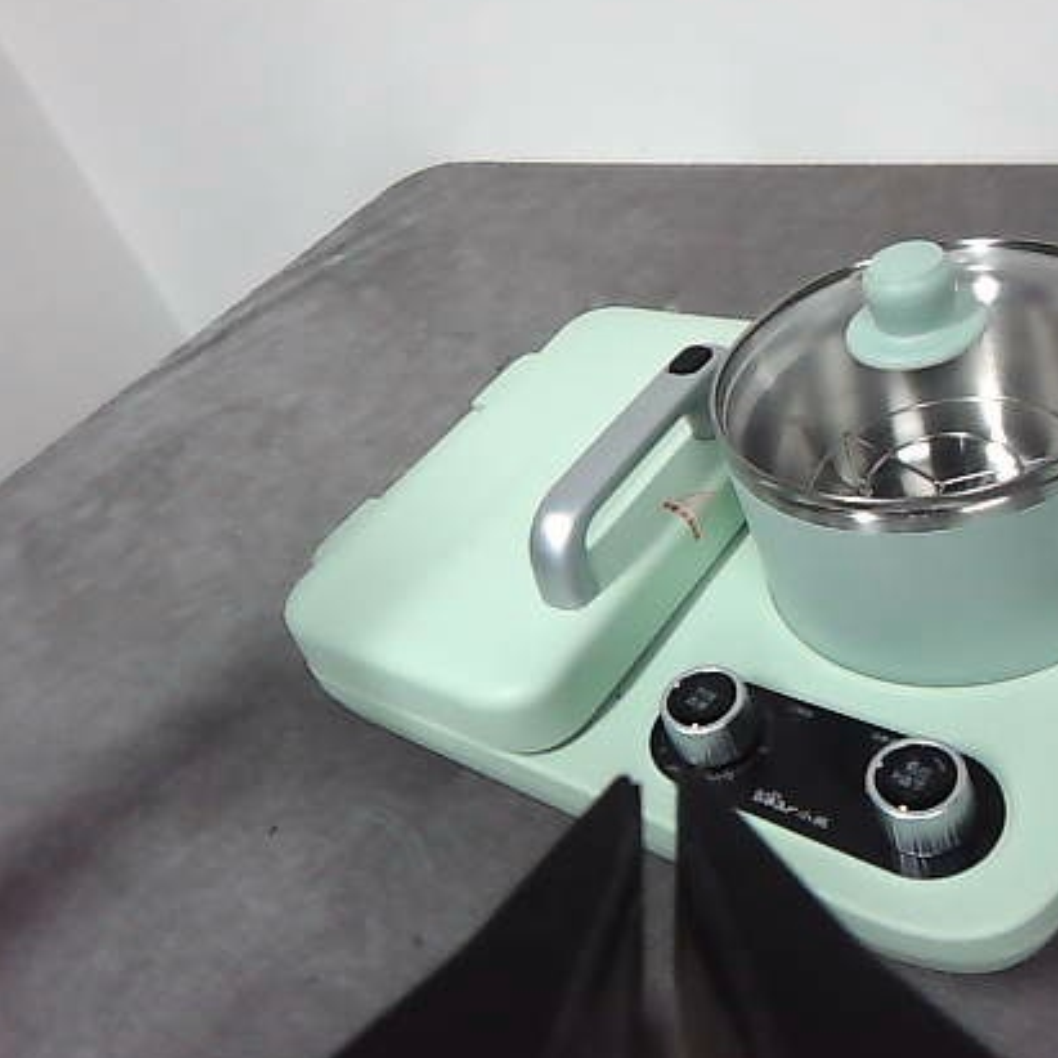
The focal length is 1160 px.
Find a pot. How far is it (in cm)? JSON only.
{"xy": [938, 420], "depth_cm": 44.1}
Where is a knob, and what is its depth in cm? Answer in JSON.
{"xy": [711, 724], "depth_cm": 41.4}
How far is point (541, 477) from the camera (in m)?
0.532
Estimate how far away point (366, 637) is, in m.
0.487
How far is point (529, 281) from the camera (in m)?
0.891
